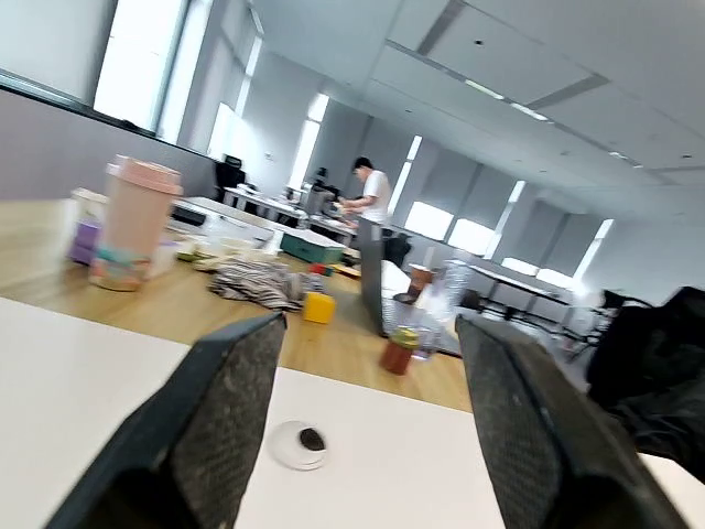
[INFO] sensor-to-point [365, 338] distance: 56.3 cm
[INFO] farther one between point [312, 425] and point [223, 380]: point [312, 425]
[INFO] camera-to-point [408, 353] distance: 47.9 cm
